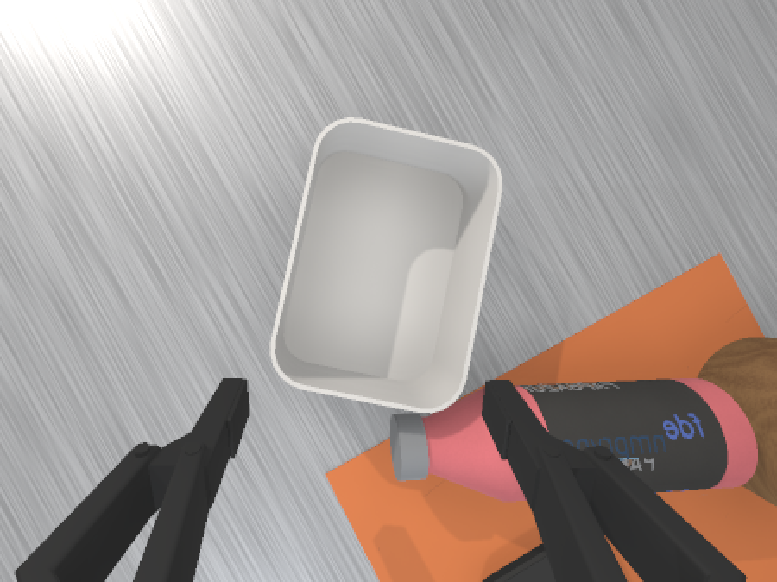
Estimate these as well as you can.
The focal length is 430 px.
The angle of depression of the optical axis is 80 deg.
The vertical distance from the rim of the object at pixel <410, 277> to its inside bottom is 48 millimetres.
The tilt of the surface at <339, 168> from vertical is 90 deg.
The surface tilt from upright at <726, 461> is 80 deg.
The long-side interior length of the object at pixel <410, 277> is 121 millimetres.
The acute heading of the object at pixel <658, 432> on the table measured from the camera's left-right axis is 1 deg.
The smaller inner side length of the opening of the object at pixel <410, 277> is 86 millimetres.
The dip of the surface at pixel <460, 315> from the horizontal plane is 90 deg.
